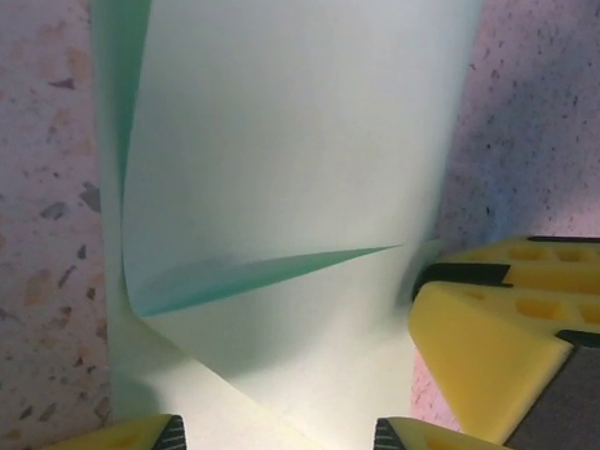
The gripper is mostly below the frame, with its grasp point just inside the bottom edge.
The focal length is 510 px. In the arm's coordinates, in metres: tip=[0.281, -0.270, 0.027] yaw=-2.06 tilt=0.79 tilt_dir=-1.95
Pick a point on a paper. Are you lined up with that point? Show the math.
Paper: at (274, 135)
Spot straight below the gripper: (222, 397)
Error right in the picture: about 0.014 m
Error up in the picture: about 0.052 m
Picture right, in the arm's axes = (cos(yaw), sin(yaw)) = (cos(-2.06), sin(-2.06)) = (-0.470, -0.883)
Picture up, in the arm's axes = (-sin(yaw), cos(yaw)) = (0.883, -0.470)
Move = error right * picture right + error up * picture up = 0.014 * (-0.470, -0.883) + 0.052 * (0.883, -0.470) = (0.039, -0.037) m
Target = tip + move = (0.281, -0.270) + (0.039, -0.037) = (0.320, -0.307) m
Length of the move = sqrt(0.039^2 + (-0.037)^2) = 0.054 m
Lined up (within 0.02 m)? 0.054 >= 0.02, so no
